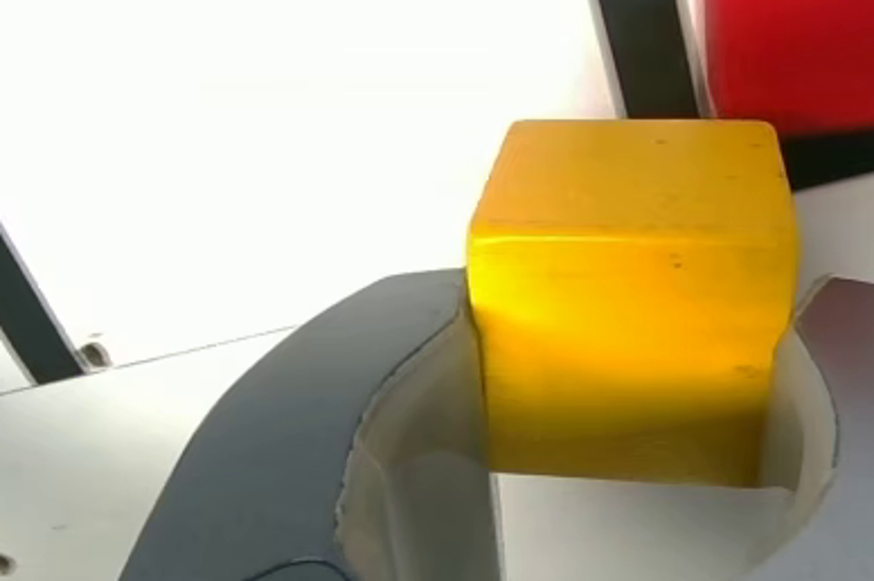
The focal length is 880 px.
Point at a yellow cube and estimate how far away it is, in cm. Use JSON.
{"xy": [634, 291], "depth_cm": 10.5}
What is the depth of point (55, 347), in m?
0.259
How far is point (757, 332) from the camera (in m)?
0.104
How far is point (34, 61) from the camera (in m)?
0.217
